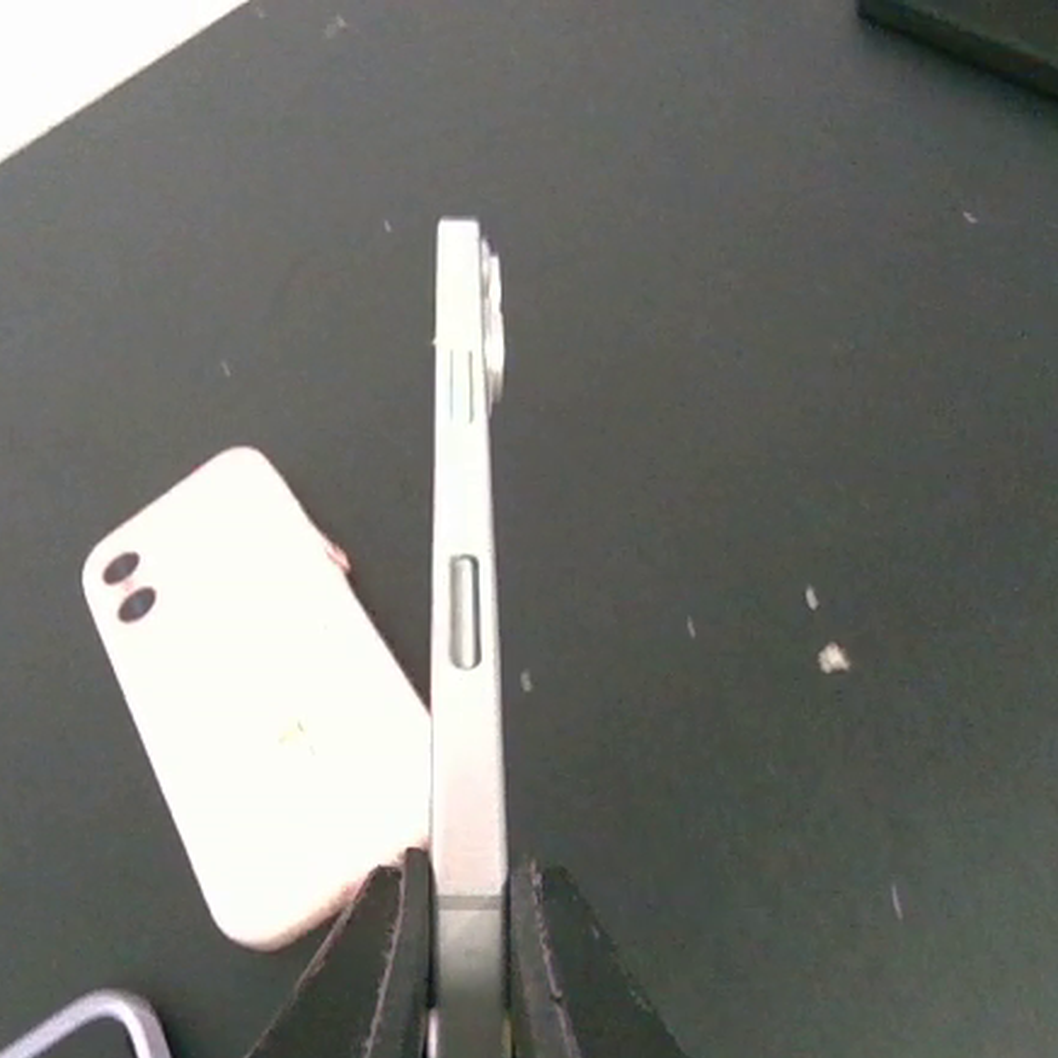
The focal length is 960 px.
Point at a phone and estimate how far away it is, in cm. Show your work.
Position in the image: (282, 725)
Opposite edges: (147, 752), (378, 636)
Apparent size = sqrt((378 - 147)**2 + (752 - 636)**2) = 258 px
Real size ~ 7.6 cm
Distance from the camera = focal length * real size / apparent size = 960 * 7.6 / 258 = 28.3 cm
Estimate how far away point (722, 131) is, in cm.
34.1
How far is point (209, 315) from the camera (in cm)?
38.5
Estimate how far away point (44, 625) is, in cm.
33.0
